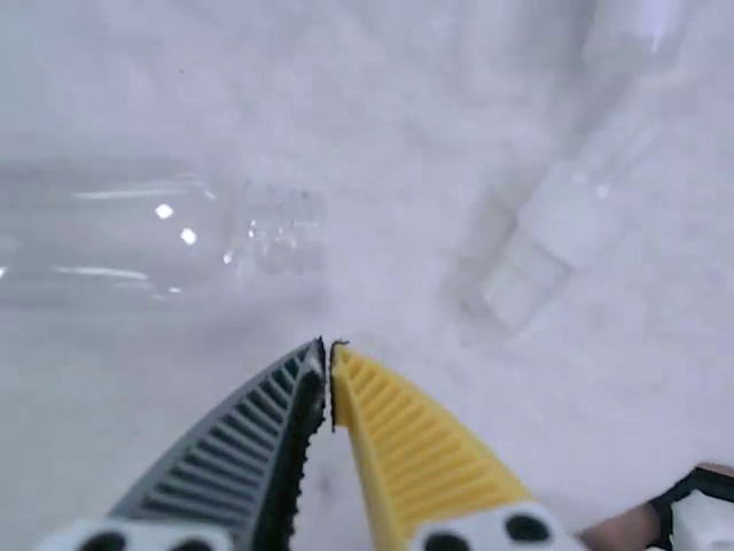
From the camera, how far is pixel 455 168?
0.136 m

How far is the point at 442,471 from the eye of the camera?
0.310ft

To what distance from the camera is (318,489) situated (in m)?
0.178

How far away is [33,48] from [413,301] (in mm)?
120

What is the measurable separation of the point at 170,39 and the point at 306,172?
46 mm

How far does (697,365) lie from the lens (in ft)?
0.497

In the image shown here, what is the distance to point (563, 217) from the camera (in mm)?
138

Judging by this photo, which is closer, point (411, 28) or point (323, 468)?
point (411, 28)

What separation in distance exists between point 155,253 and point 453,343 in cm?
9.1

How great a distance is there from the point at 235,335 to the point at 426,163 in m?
0.077

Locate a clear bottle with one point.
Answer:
[139,241]

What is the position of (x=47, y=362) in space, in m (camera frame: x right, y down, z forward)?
(-0.103, 0.027, 0.167)

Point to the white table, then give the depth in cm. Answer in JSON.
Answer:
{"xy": [379, 138], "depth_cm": 13.4}

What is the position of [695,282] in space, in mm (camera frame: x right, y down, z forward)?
(90, 2, 142)

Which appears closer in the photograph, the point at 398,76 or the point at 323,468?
the point at 398,76

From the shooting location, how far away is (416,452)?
9.9cm

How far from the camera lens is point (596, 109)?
12.8 cm

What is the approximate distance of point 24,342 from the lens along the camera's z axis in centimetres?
16.4

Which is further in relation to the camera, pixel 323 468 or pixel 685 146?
pixel 323 468
